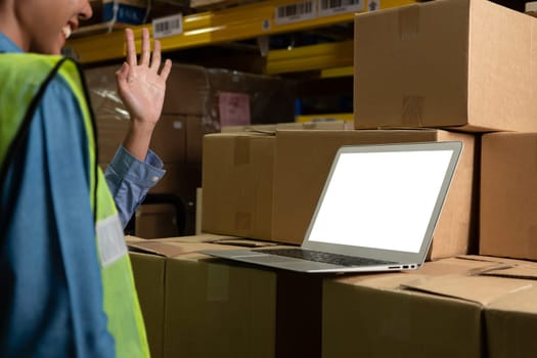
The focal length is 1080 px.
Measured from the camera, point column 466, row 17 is 1.8 m away.
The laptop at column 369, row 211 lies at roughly 1.8 m from the camera.
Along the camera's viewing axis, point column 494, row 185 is 1.9 m out.
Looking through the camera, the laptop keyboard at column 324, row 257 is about 1.8 m away.
